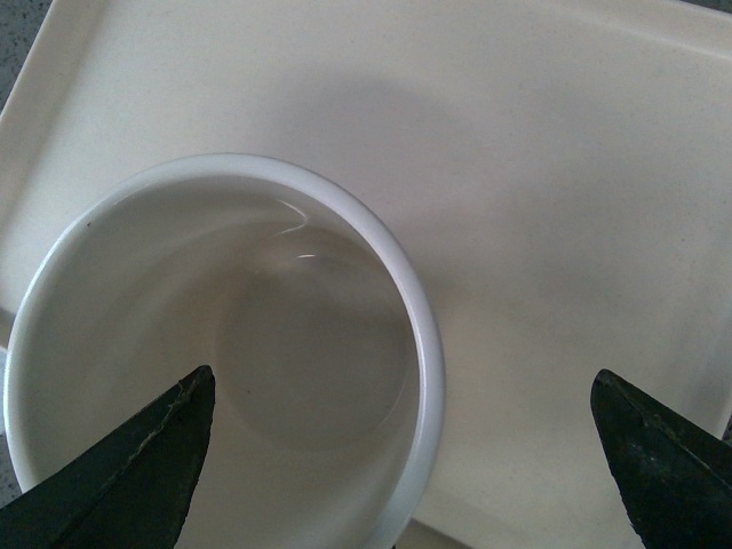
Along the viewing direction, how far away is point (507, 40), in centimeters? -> 18
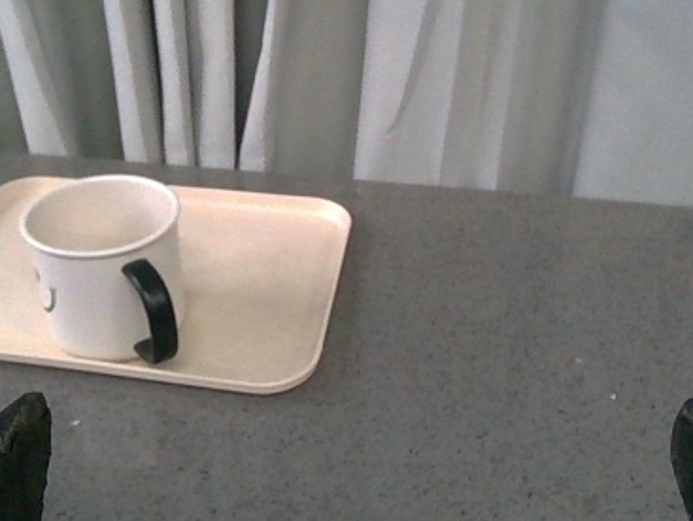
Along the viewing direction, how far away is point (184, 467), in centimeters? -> 40
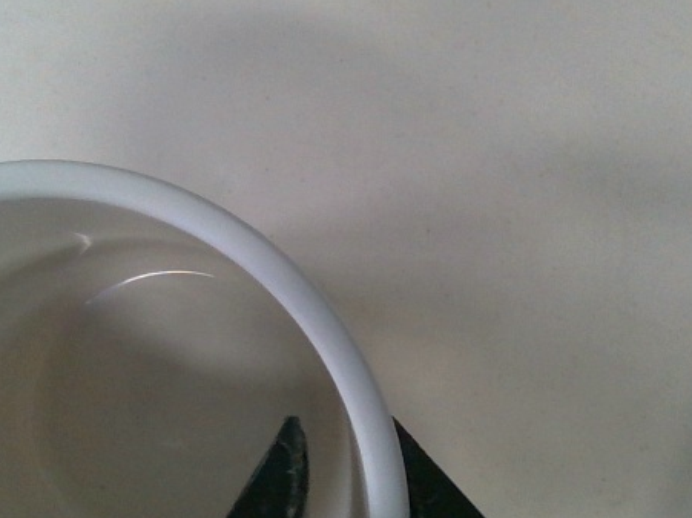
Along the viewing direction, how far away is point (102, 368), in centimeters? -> 15
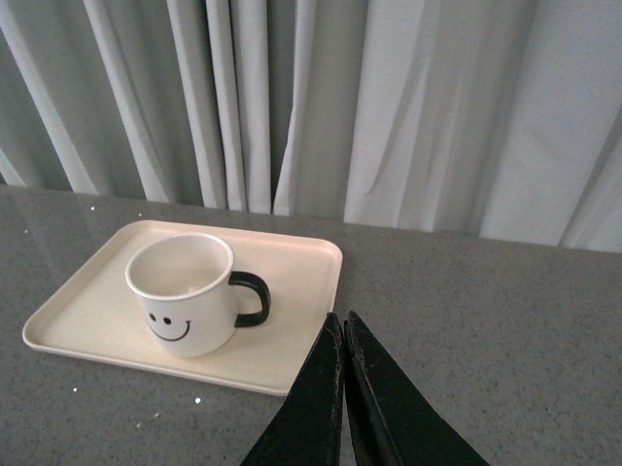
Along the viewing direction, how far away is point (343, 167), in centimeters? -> 54
